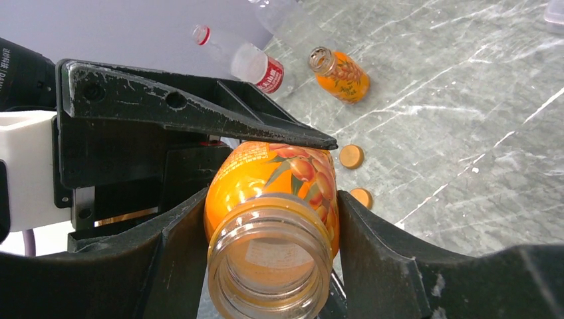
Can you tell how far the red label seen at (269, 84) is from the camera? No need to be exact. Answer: 557 mm
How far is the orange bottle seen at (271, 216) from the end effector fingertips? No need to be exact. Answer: 51 mm
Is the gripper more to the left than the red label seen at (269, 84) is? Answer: no
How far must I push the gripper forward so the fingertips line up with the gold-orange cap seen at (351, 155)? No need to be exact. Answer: 229 mm
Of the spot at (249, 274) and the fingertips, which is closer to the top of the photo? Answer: the fingertips
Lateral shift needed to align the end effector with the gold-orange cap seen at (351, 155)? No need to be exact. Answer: right 111 mm
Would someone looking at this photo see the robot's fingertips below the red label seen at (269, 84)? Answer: yes
